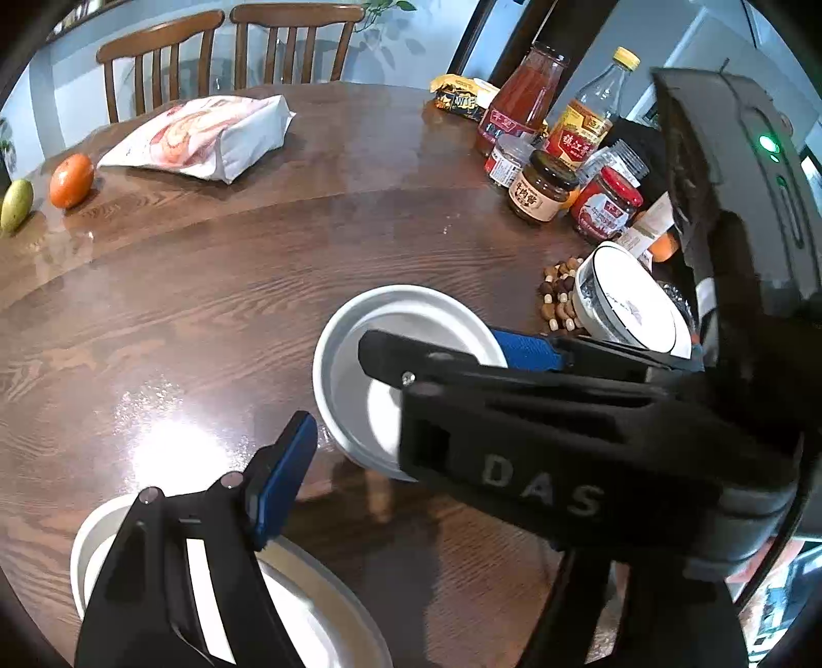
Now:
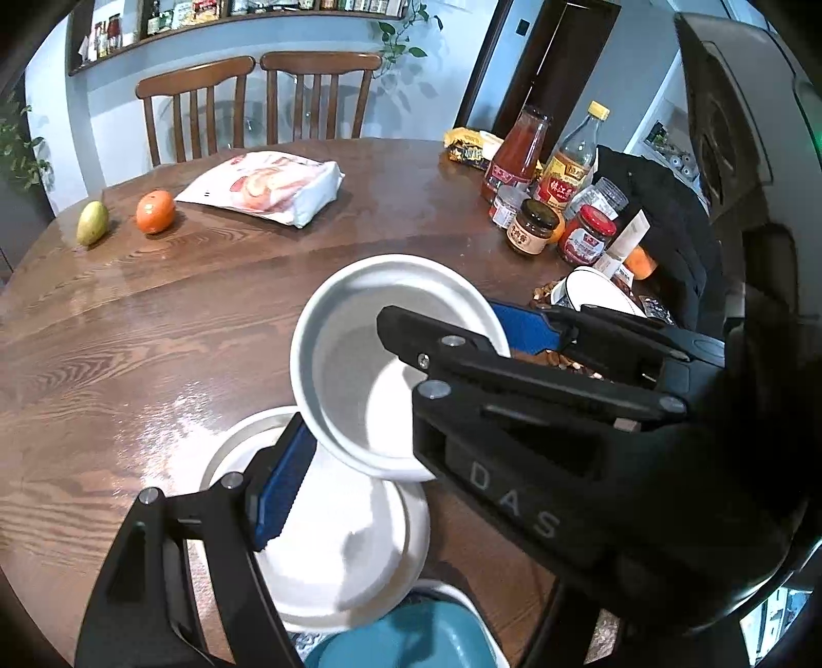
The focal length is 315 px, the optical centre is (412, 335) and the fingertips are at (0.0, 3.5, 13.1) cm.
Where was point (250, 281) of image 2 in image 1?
[162, 258]
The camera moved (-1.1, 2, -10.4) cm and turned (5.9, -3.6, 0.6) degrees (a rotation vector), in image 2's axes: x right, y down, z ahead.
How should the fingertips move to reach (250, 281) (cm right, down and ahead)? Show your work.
In image 1: (162, 258)
Lens distortion: too large to triangulate
Depth ≈ 28.8 cm
Right of the camera ≈ -16.5 cm
Down from the camera ≈ -5.5 cm
From the fingertips = (right, down, depth) − fingertips = (-16.5, -5.5, 28.8) − (0.0, 3.5, 13.1) = (-16.5, -9.0, 15.7) cm
Between the fingers? no
